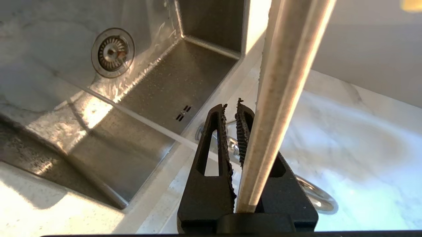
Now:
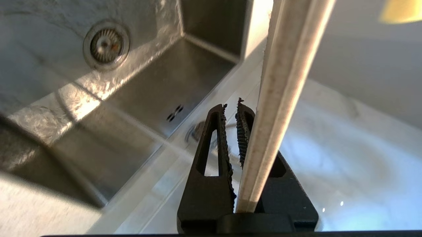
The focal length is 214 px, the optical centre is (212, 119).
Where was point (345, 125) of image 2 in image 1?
[349, 110]
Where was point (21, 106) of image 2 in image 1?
[37, 118]
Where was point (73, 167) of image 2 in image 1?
[91, 173]
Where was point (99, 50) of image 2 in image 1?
[106, 58]
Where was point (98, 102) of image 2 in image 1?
[109, 108]
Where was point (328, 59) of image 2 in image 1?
[327, 47]
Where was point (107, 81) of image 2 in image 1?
[116, 87]
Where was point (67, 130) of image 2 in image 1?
[82, 138]
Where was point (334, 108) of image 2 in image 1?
[336, 95]
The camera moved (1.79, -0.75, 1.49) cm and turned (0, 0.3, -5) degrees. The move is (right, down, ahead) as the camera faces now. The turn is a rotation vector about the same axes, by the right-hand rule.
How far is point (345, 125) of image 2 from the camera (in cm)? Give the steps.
Match in image 1: (349, 110)
Lens distortion: small
Corrected for the turn = (349, 110) rotated by (0, -0.3, 5) degrees = (348, 122)
Shift in x = 348 - 345 = 3 px, too small to triangulate
Depth ~ 63.5 cm
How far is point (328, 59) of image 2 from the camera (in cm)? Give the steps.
Match in image 1: (327, 47)
Lens distortion: small
Corrected for the turn = (327, 47) rotated by (0, -0.3, 5) degrees = (331, 57)
Shift in x = 331 - 328 = 3 px, too small to triangulate
Depth ~ 64.9 cm
